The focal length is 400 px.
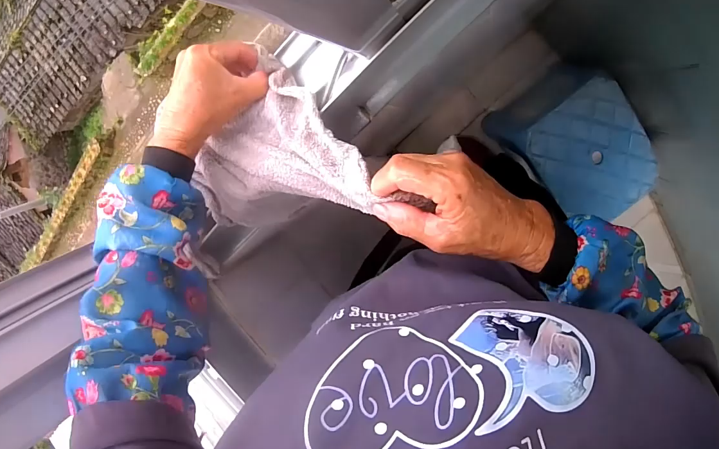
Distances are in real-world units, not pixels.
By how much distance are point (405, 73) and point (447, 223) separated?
0.545 ft

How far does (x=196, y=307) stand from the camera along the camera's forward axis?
33.4 centimetres

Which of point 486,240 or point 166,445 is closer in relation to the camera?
point 166,445

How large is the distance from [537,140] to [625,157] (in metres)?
0.197

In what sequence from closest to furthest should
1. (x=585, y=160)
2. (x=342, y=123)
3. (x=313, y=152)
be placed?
(x=313, y=152), (x=342, y=123), (x=585, y=160)

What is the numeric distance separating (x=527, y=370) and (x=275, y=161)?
261 millimetres

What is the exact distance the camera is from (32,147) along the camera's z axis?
5572mm

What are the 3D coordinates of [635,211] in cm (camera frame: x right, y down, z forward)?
(81.7, -4.3, 95.4)

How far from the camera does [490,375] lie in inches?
6.96

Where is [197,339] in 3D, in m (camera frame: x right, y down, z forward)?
(-0.131, 0.096, 0.299)

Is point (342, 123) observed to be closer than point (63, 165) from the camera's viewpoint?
Yes

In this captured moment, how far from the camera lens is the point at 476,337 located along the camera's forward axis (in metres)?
0.207

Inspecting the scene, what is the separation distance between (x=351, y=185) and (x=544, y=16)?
92.4cm

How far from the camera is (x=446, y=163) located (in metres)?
0.269

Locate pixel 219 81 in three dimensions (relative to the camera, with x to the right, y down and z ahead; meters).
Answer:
(-0.118, -0.126, 0.314)

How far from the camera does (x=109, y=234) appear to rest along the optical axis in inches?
10.60

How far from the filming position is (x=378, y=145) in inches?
42.17

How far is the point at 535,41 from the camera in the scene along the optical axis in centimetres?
94.4

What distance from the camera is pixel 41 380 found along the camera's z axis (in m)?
0.235

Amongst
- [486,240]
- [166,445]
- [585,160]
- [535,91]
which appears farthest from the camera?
[535,91]

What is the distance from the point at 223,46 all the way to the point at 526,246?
30.4cm

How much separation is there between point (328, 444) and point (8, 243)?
8.448m
